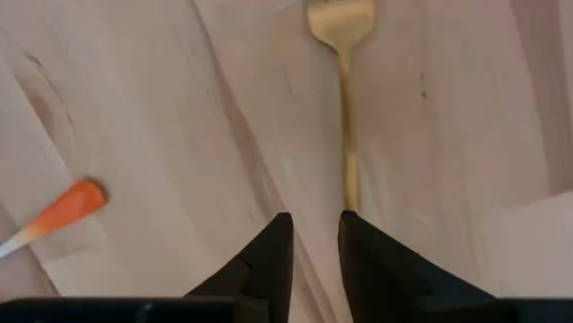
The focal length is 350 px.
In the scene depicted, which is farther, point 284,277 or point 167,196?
point 167,196

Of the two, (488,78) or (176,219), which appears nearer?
(488,78)

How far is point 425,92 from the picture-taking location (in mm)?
151

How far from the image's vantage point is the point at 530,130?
0.504ft

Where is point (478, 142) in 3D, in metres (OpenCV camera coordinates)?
(0.086, -0.009, 0.156)

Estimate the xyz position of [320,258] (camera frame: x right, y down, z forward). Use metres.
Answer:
(0.017, 0.050, 0.178)

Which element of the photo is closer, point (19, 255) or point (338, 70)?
point (338, 70)

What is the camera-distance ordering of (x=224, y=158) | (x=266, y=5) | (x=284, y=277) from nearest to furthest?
(x=284, y=277), (x=266, y=5), (x=224, y=158)

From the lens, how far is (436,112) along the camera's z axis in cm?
15.3

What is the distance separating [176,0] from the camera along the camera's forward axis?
0.471 feet

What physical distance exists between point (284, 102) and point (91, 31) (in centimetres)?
8.9

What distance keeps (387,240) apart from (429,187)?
91mm

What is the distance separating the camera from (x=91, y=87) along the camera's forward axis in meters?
0.156

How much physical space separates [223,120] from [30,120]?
0.303 ft

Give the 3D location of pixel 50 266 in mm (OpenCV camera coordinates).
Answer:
(-129, 57, 187)

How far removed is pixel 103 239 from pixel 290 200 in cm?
10.1

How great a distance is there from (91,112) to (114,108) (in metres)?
0.011

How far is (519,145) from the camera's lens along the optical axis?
0.156 meters

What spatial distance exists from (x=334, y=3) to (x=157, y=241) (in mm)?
142

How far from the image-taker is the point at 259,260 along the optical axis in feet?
0.236

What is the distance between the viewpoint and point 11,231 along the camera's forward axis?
0.182 m

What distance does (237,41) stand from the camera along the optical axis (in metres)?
0.148

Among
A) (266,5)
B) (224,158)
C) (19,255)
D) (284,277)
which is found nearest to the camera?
(284,277)
